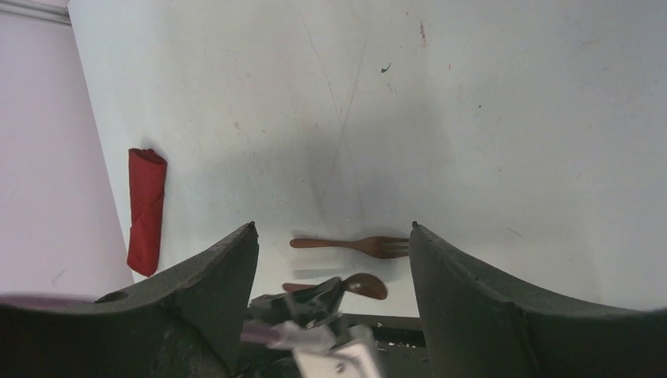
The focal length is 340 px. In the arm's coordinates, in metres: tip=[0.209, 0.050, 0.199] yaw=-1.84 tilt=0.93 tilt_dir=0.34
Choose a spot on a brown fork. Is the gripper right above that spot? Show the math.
Brown fork: at (383, 247)
Going straight down, the gripper lands at: (466, 178)
Offset right in the image ≈ -0.077 m
Offset up in the image ≈ -0.078 m
Image right, in the arm's axes = (cos(yaw), sin(yaw)) = (cos(-1.84), sin(-1.84)) = (-0.266, -0.964)
Image up, in the arm's axes = (-sin(yaw), cos(yaw)) = (0.964, -0.266)
Move = offset right × image right + offset up × image up = -0.077 × (-0.266, -0.964) + (-0.078) × (0.964, -0.266) = (-0.055, 0.095) m
Target = tip + move = (0.209, 0.050) + (-0.055, 0.095) = (0.154, 0.145) m
Length of the move = √((-0.055)² + 0.095²) = 0.110 m
Lined up (within 0.02 m)? 0.110 ≥ 0.02, so no
